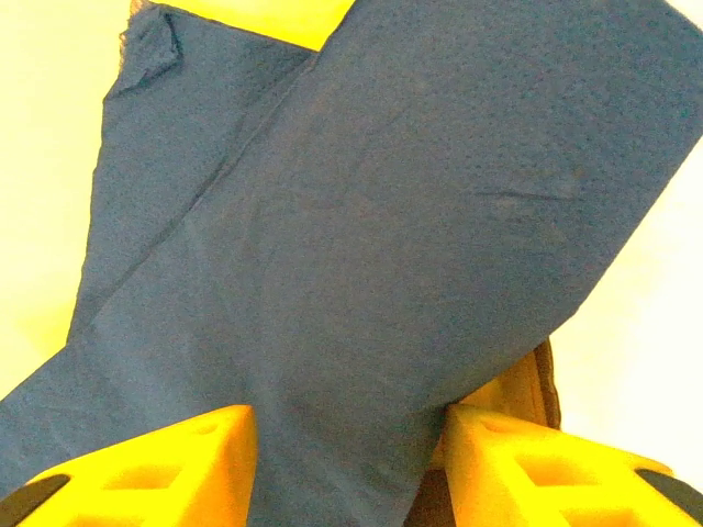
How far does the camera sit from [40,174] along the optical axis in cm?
13.2

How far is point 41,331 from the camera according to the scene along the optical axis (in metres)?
0.150

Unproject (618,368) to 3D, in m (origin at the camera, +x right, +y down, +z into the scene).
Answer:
(0.083, 0.032, 0.130)

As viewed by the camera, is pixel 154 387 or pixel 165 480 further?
pixel 154 387

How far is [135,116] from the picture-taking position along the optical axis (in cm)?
12.0

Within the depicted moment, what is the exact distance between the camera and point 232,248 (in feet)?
0.405

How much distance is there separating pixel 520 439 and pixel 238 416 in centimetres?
5.1

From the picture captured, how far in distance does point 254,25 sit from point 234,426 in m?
0.093

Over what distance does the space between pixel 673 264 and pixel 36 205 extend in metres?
0.192

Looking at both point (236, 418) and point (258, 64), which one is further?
point (258, 64)

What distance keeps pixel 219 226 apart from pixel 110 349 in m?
0.066

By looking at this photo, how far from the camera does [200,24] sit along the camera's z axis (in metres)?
0.109

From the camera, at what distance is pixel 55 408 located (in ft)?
0.531

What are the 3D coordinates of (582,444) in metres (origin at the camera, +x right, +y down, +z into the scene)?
(0.039, 0.030, 0.071)

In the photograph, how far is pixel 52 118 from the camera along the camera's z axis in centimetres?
12.6

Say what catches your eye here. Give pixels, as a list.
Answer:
- blue napkin (385, 242)

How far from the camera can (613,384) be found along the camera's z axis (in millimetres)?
131

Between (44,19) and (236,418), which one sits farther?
(44,19)
